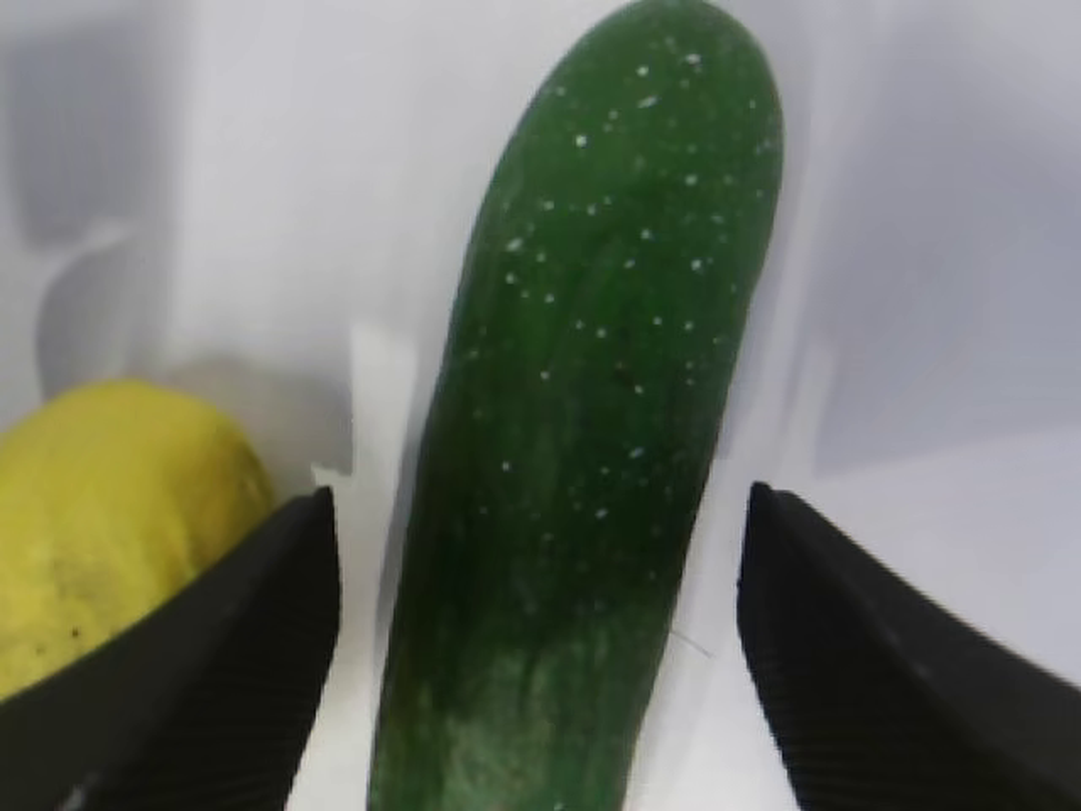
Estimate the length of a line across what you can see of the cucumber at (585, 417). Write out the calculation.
Actual span ≈ 4.1 cm
Endpoints: (439, 380), (712, 450)
Span in pixels = sqrt((712 - 439)^2 + (450 - 380)^2) = 282 px
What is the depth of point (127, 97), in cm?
14.1
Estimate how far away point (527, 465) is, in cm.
11.0
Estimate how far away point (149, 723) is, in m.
0.067
